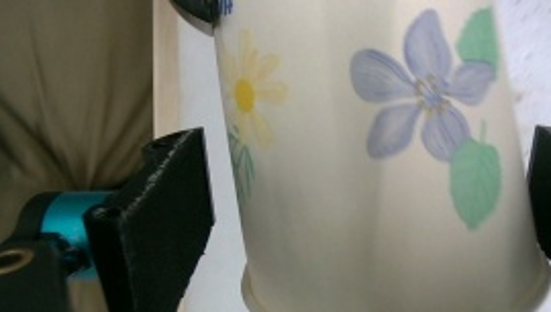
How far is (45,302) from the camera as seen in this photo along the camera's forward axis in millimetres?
64

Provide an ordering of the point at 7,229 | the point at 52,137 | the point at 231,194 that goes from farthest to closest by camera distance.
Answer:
1. the point at 52,137
2. the point at 7,229
3. the point at 231,194

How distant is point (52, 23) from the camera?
37.5 centimetres

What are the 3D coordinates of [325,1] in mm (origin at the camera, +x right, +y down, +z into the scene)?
(7, -22, 63)

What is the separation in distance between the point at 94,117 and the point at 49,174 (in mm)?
56

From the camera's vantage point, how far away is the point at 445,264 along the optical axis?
0.060m

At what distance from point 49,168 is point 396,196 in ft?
1.193

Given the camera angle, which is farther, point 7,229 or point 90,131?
point 90,131

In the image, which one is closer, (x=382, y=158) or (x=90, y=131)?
(x=382, y=158)

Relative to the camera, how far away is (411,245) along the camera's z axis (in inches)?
2.34

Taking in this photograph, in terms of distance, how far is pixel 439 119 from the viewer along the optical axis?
59 millimetres

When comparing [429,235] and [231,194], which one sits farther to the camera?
[231,194]

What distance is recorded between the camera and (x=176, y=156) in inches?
3.93

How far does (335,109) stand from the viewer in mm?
62

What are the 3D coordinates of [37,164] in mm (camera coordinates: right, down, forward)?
(-178, 7, 360)

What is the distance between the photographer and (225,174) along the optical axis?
23.2 centimetres

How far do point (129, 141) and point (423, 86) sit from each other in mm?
369

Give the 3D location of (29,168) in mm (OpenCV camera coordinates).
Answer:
(-180, 10, 353)

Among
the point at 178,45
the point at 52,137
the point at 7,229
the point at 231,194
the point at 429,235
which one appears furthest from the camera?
the point at 52,137

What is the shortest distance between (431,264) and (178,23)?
233 millimetres

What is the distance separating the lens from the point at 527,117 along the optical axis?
0.229 m

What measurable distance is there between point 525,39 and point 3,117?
1.200 feet

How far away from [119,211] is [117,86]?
1.070 ft
